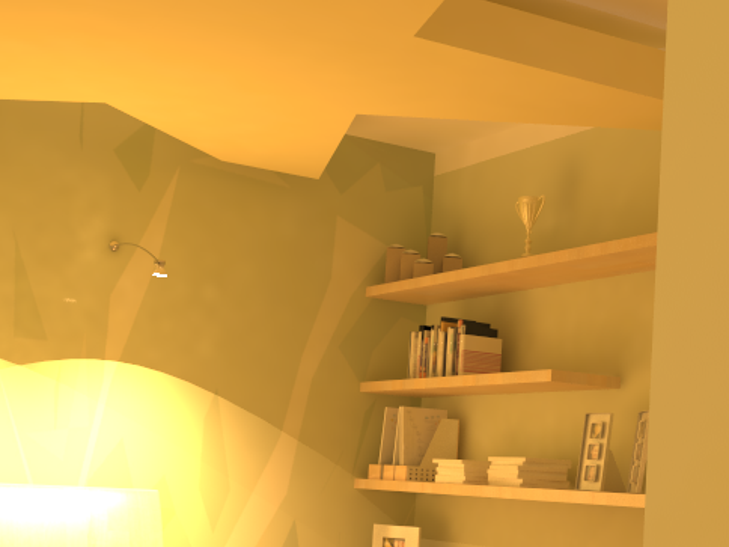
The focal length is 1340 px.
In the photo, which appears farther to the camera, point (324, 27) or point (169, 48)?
point (169, 48)

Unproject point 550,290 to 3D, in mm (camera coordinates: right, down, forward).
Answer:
(698, 61, 4994)

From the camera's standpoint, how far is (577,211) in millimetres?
4912

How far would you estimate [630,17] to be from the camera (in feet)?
13.3

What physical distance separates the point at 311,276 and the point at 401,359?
0.54 meters

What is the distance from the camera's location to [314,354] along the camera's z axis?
216 inches

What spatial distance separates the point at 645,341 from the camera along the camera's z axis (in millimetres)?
4476

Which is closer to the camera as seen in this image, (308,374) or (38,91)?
(38,91)

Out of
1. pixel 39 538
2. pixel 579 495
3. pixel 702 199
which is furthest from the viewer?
pixel 39 538

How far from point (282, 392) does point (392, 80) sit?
178cm

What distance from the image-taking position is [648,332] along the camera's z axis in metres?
4.47

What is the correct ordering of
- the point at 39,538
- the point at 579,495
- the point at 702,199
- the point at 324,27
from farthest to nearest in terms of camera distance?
the point at 39,538 > the point at 579,495 > the point at 324,27 > the point at 702,199

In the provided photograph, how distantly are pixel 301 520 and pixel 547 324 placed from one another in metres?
1.30

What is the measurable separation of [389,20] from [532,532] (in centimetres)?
219

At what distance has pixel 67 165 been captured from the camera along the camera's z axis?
509 cm

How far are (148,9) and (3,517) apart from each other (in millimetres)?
2018

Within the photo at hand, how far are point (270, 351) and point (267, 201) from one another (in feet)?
1.98

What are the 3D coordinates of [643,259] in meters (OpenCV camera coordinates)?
(0.91, -0.05, 4.30)

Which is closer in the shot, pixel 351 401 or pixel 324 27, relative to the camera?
pixel 324 27

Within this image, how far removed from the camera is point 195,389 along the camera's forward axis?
5.23 meters

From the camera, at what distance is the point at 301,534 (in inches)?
212

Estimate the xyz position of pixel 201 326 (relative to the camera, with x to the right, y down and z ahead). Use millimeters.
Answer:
(-629, 208, 5267)

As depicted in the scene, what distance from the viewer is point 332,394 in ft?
18.1
